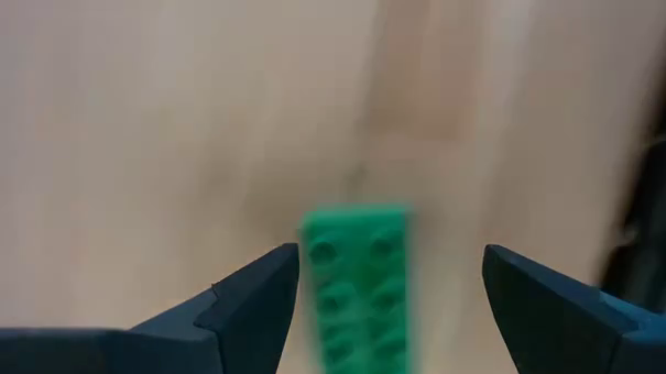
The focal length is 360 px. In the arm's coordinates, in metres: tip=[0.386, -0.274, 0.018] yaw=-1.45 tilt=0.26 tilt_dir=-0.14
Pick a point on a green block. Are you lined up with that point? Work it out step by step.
Green block: at (358, 297)
Where the gripper would land: (385, 257)
Error right in the picture ≈ -0.009 m
Error up in the picture ≈ -0.014 m
Picture right, in the arm's axes = (cos(yaw), sin(yaw)) = (cos(-1.45), sin(-1.45)) = (0.121, -0.993)
Picture up, in the arm's axes = (-sin(yaw), cos(yaw)) = (0.993, 0.121)
Move = error right · picture right + error up · picture up = -0.009 · (0.121, -0.993) + (-0.014) · (0.993, 0.121) = (-0.015, 0.007) m
New position = tip + move = (0.386, -0.274) + (-0.015, 0.007) = (0.371, -0.267) m
Distance to move = √((-0.015)² + 0.007²) = 0.017 m
Lined up (within 0.02 m)? 0.017 < 0.02, so yes
